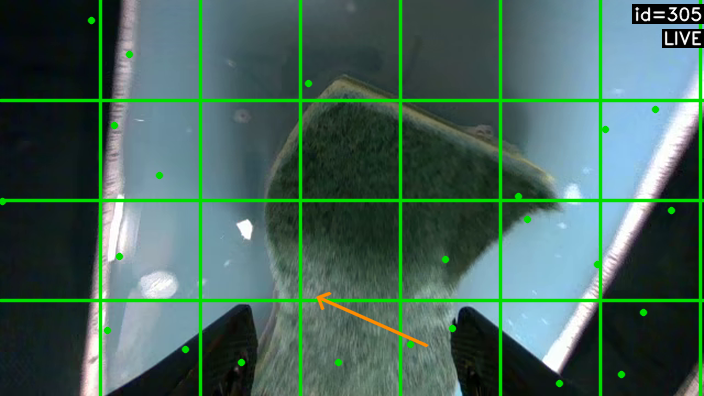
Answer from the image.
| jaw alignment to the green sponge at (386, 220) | 0.9 centimeters right; 2.5 centimeters up |
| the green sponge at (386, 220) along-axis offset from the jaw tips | 1.3 centimeters |
